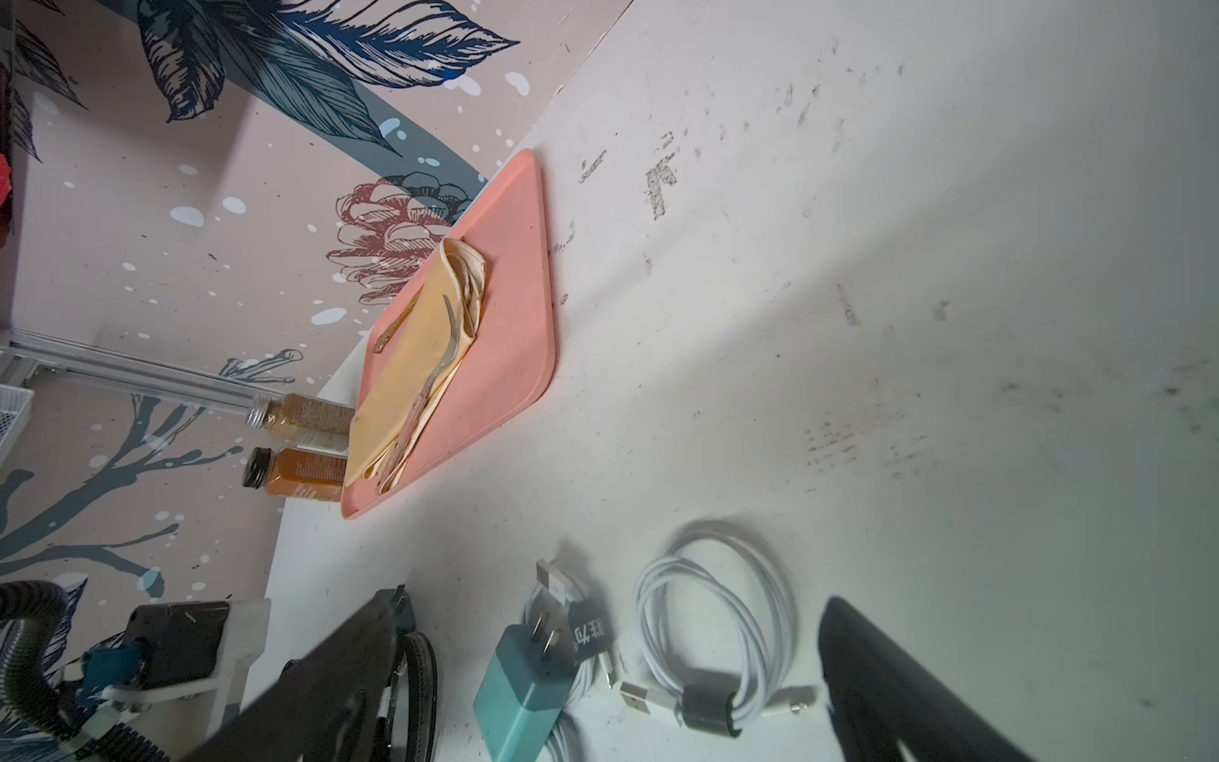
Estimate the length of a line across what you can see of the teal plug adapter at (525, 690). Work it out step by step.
Physical span ~ 4.5 cm
Edge pixels: (486, 674), (562, 706)
Span in pixels = sqrt((562 - 486)**2 + (706 - 674)**2) = 82 px
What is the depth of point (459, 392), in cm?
40.4
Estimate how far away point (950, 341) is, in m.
0.159
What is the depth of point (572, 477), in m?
0.277
